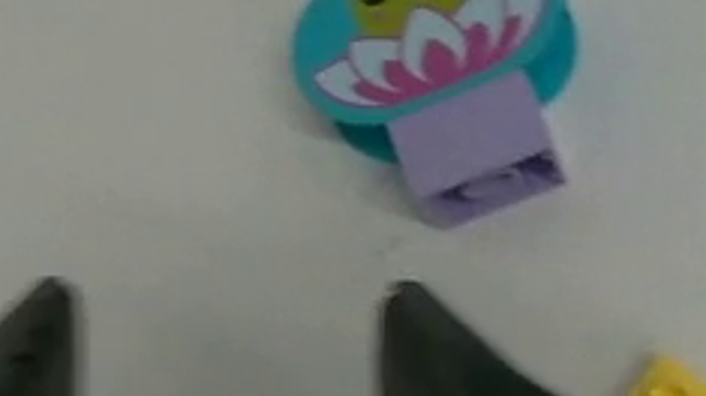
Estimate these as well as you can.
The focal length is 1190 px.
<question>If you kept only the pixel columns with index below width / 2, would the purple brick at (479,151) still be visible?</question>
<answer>no</answer>
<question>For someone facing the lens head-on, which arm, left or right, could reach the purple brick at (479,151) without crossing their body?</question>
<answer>left</answer>
